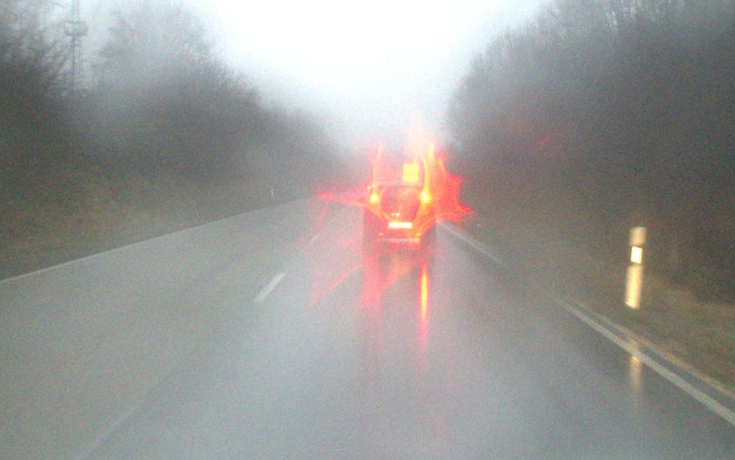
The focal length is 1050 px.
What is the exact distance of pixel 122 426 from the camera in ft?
21.7

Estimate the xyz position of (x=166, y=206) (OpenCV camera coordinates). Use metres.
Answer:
(-8.04, -0.90, 42.04)

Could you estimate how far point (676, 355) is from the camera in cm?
938

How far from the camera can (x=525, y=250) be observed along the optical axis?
21.1 metres

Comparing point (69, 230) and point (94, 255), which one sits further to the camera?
point (69, 230)

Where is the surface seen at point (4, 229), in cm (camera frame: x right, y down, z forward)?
(-828, -2, 2417)

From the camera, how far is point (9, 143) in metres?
31.1

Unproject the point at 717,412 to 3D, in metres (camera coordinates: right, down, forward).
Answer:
(2.46, 1.23, 7.37)

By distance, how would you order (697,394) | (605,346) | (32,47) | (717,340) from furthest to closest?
(32,47) > (605,346) > (717,340) > (697,394)

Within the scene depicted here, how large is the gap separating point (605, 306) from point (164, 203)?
1248 inches

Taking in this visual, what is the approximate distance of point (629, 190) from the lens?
12.8m

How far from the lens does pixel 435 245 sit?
74.8 ft

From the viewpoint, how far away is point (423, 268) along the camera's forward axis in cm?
2294

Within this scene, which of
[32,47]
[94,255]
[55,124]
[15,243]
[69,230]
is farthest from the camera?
[55,124]

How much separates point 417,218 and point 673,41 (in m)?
18.5

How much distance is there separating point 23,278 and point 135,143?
103ft

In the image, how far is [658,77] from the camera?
35.1 meters

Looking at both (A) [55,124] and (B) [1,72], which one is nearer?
(B) [1,72]

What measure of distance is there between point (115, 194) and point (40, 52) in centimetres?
693

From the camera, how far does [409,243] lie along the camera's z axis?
22.9m

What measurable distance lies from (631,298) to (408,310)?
10.4m

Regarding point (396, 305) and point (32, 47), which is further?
point (32, 47)

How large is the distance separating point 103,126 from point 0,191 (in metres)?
15.8
